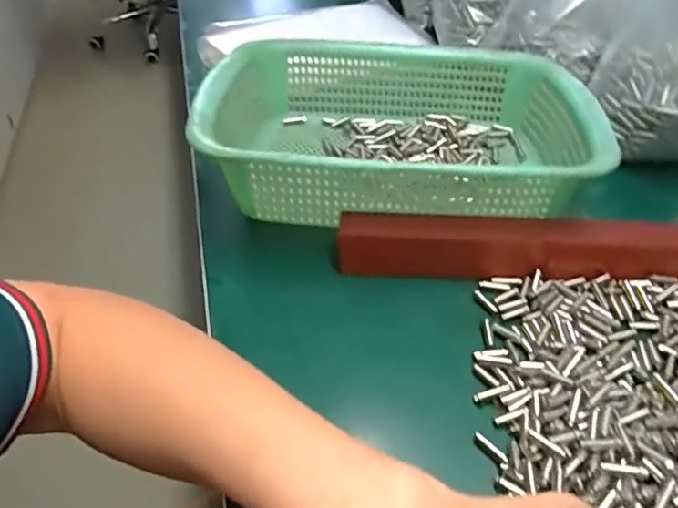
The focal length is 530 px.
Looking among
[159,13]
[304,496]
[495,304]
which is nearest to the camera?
[304,496]

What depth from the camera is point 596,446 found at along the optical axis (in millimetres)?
259

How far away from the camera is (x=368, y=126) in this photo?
514 millimetres

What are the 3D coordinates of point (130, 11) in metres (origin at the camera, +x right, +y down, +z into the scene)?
(-0.916, -1.077, 2.448)

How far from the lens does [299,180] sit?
36.1 centimetres

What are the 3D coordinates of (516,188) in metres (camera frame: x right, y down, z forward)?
(0.119, -0.044, 0.348)

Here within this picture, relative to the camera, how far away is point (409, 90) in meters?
0.514

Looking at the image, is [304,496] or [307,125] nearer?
[304,496]

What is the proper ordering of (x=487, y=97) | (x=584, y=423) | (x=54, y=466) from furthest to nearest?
(x=487, y=97), (x=54, y=466), (x=584, y=423)

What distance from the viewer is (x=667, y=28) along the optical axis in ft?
1.410

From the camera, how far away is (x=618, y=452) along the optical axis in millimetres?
255

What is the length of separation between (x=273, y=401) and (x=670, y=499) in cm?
18.9

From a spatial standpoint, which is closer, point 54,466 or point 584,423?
point 584,423

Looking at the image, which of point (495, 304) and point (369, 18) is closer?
point (495, 304)

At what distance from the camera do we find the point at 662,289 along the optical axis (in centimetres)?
34.8

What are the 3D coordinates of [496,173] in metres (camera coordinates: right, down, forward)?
(0.100, -0.051, 0.332)

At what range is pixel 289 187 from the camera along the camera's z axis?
364mm

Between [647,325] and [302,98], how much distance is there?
14.31 inches

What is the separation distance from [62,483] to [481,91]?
0.508 meters

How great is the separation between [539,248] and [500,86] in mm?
210

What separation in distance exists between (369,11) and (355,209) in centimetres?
44.6

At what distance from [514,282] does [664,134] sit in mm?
211

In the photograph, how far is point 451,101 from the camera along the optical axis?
516 mm
